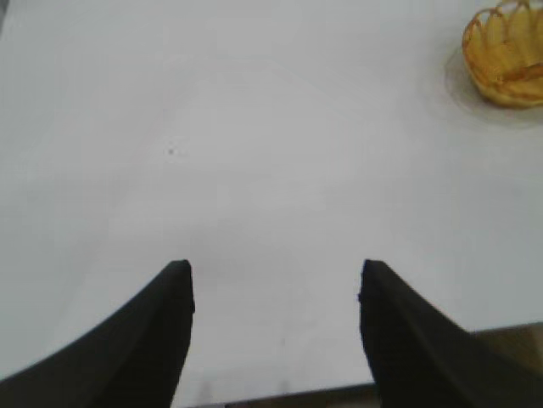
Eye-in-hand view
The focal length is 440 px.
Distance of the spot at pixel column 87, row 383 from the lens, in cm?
6.6 cm
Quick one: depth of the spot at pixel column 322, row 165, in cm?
41.1 cm
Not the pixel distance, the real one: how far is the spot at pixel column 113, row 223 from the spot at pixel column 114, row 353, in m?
0.336 m
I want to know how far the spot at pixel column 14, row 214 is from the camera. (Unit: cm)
39.9 cm
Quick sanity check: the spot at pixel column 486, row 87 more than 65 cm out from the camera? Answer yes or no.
No
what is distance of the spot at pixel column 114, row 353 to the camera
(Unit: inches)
3.0 in
